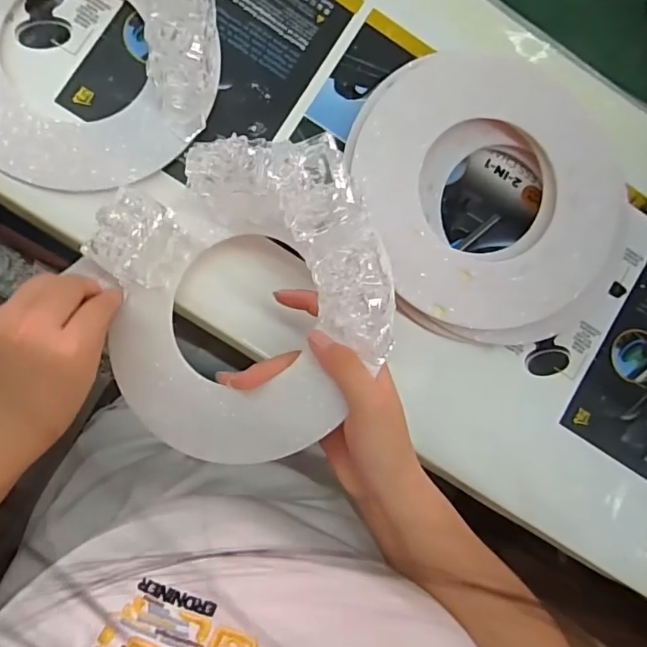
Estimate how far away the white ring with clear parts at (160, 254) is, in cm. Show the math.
Edges: (191, 148), (321, 439)
Real size ≈ 19.4 cm
Apparent size = √((321 - 191)² + (439 - 148)²) = 319 px
Focal length ≈ 520 px
Depth = focal length · real size / apparent size = 520 · 19.4 / 319 = 31.6 cm
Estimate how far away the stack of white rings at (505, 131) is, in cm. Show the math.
Edges: (489, 57), (491, 345)
Real size ≈ 21.4 cm
Apparent size = √((491 - 489)² + (345 - 57)²) = 288 px
Depth = focal length · real size / apparent size = 520 · 21.4 / 288 = 38.6 cm
